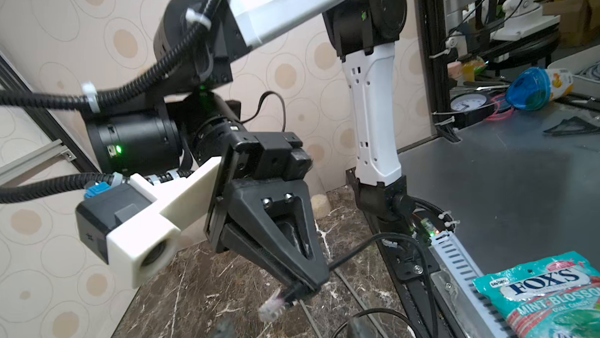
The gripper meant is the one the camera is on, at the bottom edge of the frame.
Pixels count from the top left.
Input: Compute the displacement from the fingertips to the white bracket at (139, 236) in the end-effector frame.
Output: Left by 0.078 meters; up by 0.008 meters; forward by 0.046 meters.
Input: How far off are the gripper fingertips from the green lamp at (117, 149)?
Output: ~0.190 meters.
